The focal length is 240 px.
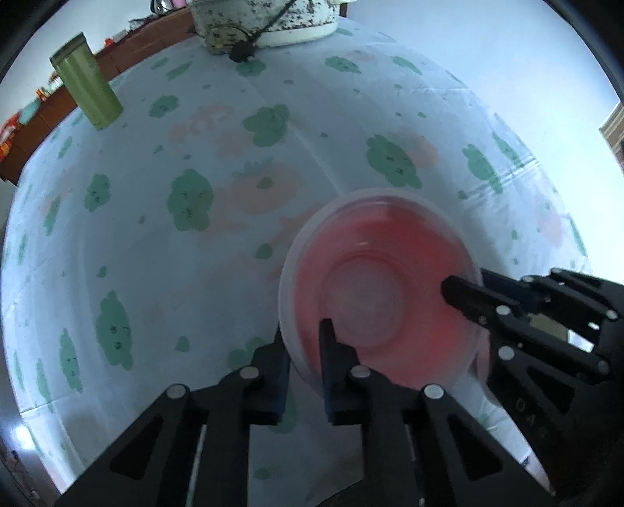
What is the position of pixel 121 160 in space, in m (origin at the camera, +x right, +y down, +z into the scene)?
(-0.219, -0.127, 0.201)

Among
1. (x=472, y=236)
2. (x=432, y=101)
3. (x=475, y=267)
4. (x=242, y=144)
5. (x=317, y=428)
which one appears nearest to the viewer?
(x=475, y=267)

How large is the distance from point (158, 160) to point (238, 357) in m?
0.209

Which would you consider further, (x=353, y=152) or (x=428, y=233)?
(x=353, y=152)

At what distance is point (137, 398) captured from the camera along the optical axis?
0.136 m

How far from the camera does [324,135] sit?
0.660 ft

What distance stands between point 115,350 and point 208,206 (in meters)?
0.150

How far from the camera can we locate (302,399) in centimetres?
14.2

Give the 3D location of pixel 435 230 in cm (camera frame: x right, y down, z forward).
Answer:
(7.7, -2.2, 12.6)

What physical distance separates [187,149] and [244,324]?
182 millimetres

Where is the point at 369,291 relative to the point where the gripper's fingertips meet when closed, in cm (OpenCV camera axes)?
(4.4, -1.8, 3.0)

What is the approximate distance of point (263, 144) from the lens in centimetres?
19.7

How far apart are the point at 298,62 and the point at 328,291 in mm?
322

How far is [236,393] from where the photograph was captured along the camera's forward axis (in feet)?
0.217

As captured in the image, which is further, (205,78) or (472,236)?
(205,78)

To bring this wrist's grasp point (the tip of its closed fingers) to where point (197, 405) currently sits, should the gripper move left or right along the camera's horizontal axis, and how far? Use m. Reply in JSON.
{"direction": "left", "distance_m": 0.036}

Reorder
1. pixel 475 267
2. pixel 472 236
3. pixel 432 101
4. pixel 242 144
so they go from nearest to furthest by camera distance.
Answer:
pixel 475 267 → pixel 472 236 → pixel 242 144 → pixel 432 101

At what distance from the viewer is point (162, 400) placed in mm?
58

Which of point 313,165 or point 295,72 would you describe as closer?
point 313,165

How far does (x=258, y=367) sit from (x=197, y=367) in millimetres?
91

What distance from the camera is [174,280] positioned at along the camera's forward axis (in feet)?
0.535

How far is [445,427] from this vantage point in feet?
0.157

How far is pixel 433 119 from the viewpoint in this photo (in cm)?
21.9

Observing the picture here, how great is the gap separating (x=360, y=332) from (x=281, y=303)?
76 millimetres

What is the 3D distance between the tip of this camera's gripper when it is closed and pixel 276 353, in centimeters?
3.9

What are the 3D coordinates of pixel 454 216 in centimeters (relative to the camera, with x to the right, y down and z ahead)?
(13.3, -4.5, 18.0)

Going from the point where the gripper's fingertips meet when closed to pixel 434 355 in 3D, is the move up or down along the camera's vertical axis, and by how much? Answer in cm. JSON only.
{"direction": "down", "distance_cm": 2.2}
